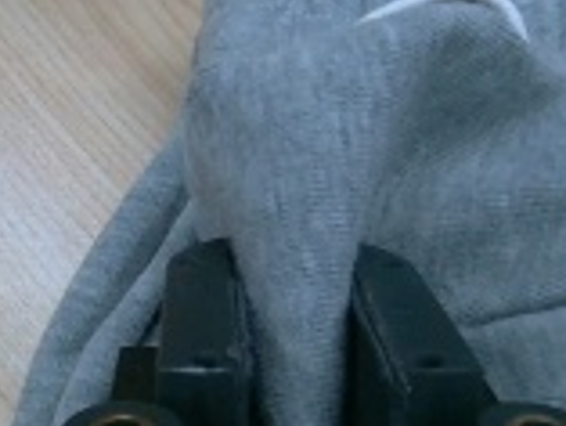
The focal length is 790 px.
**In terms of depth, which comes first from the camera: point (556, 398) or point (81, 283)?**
Point (556, 398)

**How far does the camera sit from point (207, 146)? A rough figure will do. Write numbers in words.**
One hundred six millimetres

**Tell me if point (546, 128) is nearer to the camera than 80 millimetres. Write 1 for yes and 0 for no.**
0

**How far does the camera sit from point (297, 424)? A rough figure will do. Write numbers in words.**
Ninety millimetres

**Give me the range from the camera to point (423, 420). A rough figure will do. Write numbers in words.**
Seventy-six millimetres

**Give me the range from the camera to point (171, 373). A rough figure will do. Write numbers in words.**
Seventy-four millimetres

